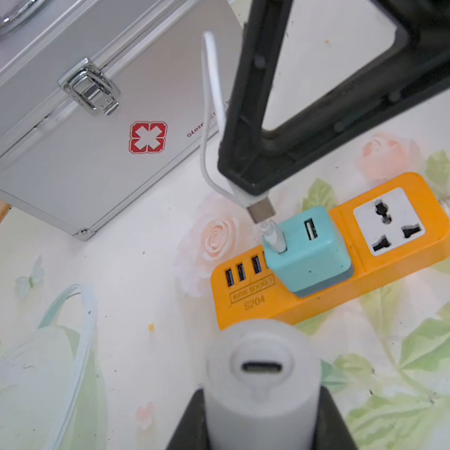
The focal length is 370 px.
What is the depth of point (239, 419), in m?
0.07
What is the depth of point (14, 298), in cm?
40.6
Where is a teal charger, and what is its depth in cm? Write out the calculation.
Position in the image: (313, 264)
Endpoints: (273, 271), (342, 236)
Apparent size = sqrt((342 - 273)^2 + (271 - 236)^2) = 77 px
Actual size: about 4.1 cm
Depth = focal length * actual size / apparent size = 370 * 4.1 / 77 = 19.7 cm
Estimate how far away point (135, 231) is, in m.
0.37
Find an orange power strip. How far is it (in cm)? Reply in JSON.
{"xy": [258, 297], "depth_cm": 24.6}
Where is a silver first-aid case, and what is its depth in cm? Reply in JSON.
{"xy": [58, 114], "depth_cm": 29.4}
